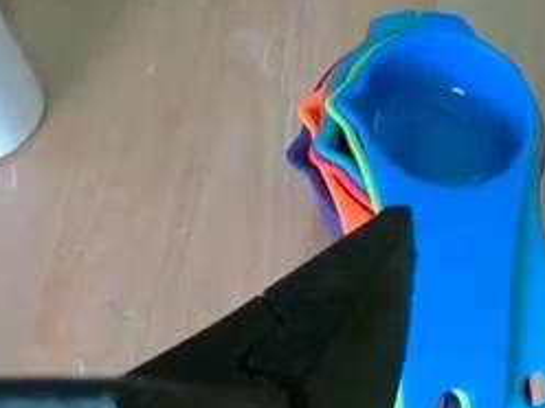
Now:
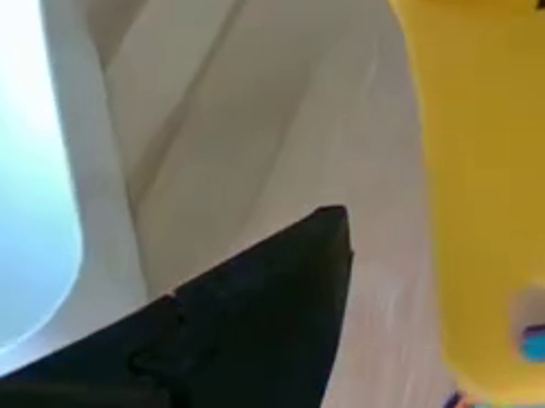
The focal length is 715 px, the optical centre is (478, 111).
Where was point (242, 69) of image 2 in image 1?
out of view
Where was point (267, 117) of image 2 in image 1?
out of view
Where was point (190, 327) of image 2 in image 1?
on the gripper
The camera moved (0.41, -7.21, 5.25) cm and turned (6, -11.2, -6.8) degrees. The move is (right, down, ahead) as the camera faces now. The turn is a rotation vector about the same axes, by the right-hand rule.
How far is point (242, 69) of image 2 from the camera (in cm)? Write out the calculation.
Match in image 1: out of view, so can't triangulate
Estimated depth ~ 33.1 cm
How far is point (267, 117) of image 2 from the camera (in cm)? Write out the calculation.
Match in image 1: out of view, so can't triangulate
Estimated depth ~ 31.7 cm
